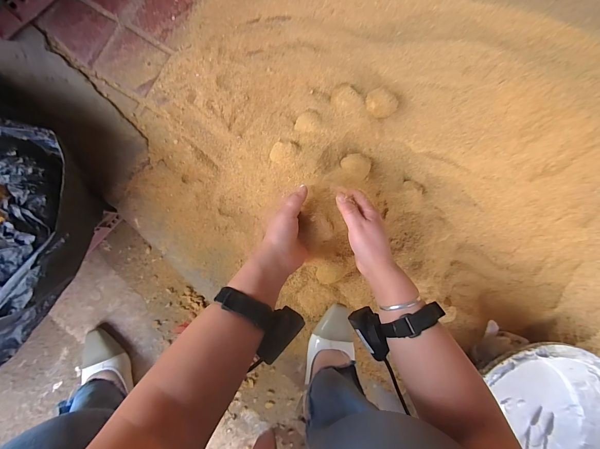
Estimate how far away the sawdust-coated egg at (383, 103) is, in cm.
51.2
